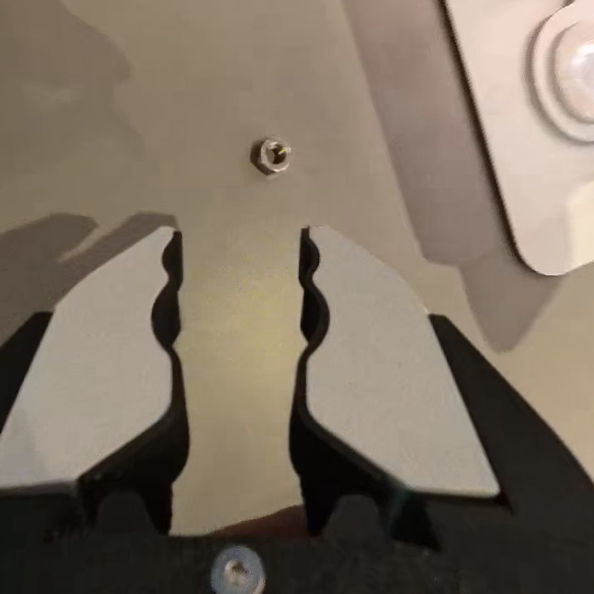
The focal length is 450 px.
Operator: depth from camera for the spot at pixel (358, 578)
I need it in cm. Just the number.
Robot: 5.3
Operator: Tell me how far into the scene the spot at pixel (192, 205) sits, measured from the camera. I need it in cm. Just the number.
Robot: 21.4
Operator: Would the spot at pixel (256, 418) be farther from the viewpoint than the spot at pixel (450, 376)?
Robot: yes
Operator: What distance is the spot at pixel (272, 175) from the camera at (cm)? Just the number.
Robot: 22.9
Operator: Let me know the depth of the spot at pixel (398, 80). I need it in cm. Just the number.
Robot: 25.4
Operator: What is the direct line distance between the spot at pixel (192, 205) and the spot at pixel (256, 418) (cm)? Just the number.
Robot: 11.4
